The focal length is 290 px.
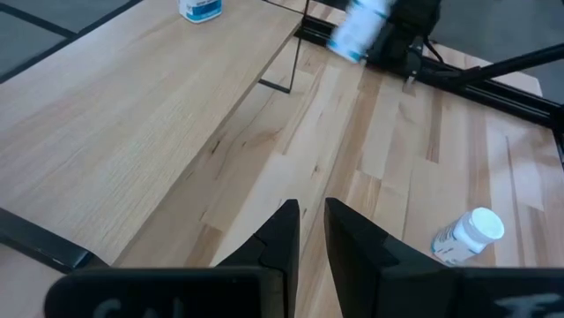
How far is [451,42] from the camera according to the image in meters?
2.422

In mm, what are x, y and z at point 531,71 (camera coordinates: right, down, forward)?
(621, -228, 710)

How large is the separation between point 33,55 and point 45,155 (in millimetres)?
2186

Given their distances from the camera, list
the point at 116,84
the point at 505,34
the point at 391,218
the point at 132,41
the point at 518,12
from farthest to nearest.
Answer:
1. the point at 518,12
2. the point at 505,34
3. the point at 391,218
4. the point at 132,41
5. the point at 116,84

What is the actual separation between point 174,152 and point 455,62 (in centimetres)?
71.3

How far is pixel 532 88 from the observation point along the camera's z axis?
0.663 metres

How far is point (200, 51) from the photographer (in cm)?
33.2

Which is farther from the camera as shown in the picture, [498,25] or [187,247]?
[498,25]

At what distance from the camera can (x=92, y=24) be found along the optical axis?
201.0 cm

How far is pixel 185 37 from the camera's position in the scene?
34.3 cm

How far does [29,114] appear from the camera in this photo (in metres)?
0.248

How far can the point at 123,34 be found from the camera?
33.0 centimetres

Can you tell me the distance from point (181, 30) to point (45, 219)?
25.6 cm

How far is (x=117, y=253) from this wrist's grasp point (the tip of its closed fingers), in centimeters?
15.6

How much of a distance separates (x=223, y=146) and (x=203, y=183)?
0.072 meters

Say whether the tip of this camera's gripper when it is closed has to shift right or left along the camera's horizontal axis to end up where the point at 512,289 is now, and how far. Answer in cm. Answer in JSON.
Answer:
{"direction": "right", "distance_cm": 1.8}

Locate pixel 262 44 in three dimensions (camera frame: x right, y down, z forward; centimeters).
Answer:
(-2.8, -14.8, 35.9)

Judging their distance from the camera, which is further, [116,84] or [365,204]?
[365,204]

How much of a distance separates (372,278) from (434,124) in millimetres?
561

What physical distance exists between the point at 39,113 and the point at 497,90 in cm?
77.5

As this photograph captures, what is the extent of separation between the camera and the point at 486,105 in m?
0.602

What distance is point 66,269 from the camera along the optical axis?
15.8 cm

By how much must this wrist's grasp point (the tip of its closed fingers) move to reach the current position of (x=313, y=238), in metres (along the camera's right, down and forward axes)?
(0.028, 0.081, 0.267)

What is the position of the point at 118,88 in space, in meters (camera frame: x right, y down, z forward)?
(-0.165, -0.072, 0.281)

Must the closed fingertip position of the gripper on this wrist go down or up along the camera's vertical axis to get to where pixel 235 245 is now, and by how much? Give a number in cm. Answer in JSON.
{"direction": "down", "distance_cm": 8.5}

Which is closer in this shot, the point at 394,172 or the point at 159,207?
the point at 159,207

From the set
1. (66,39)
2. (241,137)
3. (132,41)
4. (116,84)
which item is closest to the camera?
(116,84)
